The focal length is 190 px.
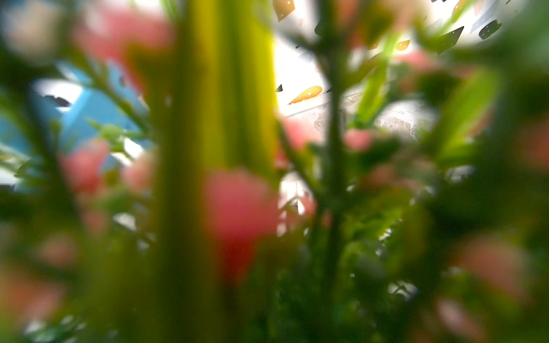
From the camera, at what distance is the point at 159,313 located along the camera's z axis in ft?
0.227

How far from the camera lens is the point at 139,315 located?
0.204 feet

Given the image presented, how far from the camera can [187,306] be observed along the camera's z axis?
2.74 inches
